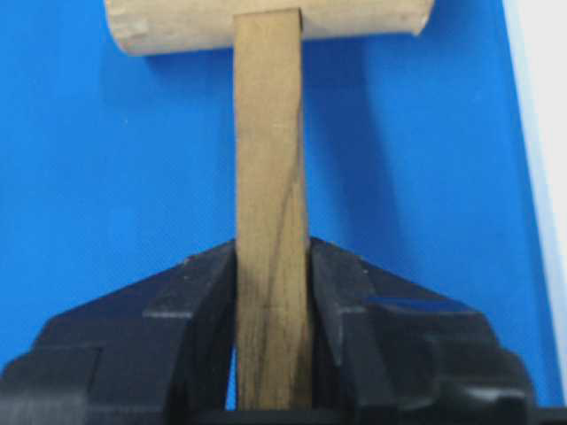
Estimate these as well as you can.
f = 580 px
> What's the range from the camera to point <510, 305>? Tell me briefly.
That's 7.4 inches.
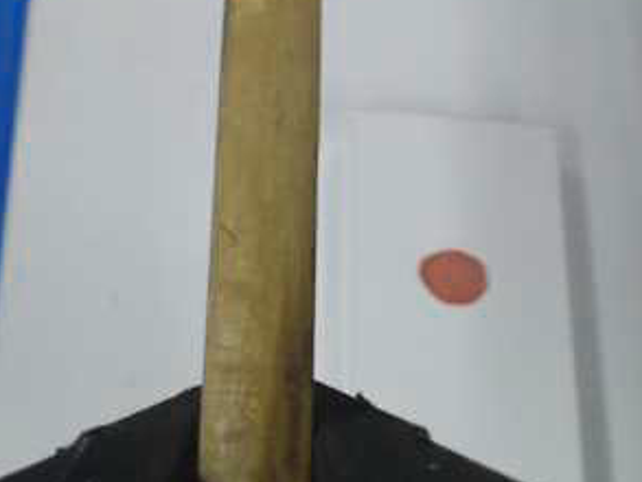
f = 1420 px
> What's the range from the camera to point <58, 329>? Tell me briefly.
That's 13.7 inches.
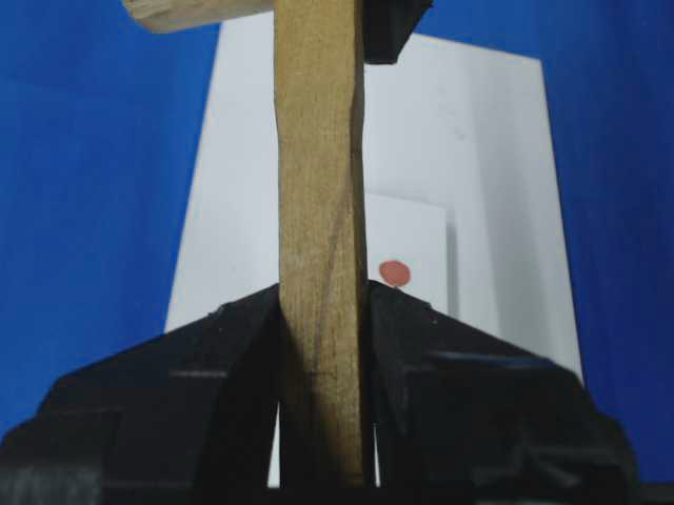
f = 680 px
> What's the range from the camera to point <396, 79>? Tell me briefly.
That's 17.3 inches.
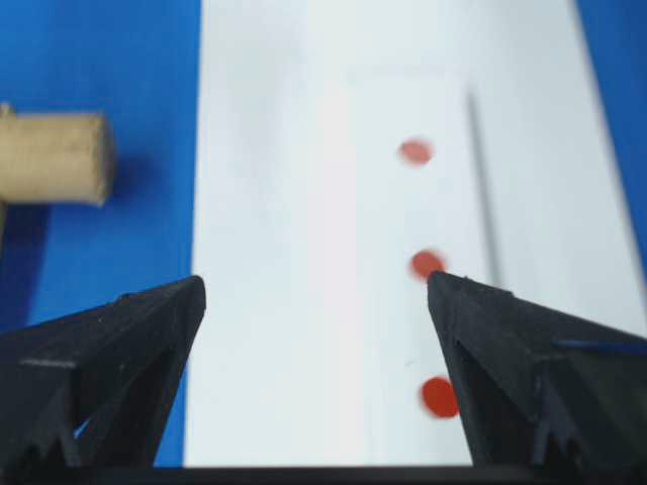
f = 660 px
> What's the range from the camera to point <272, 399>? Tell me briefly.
That's 12.2 inches.
